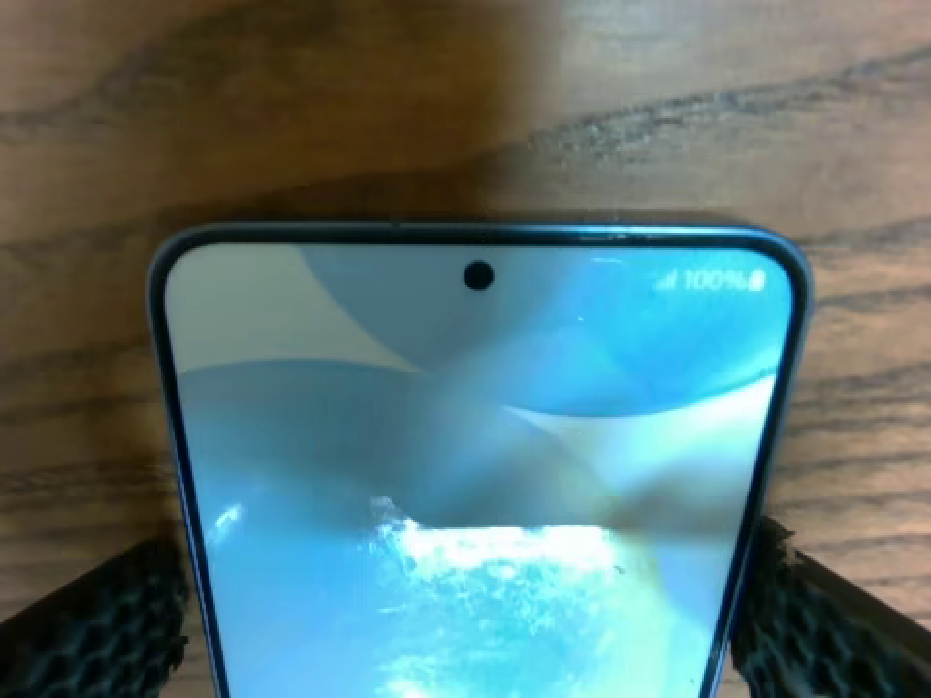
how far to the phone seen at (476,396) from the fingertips roughly 3.3 centimetres
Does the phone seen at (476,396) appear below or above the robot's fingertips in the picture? above
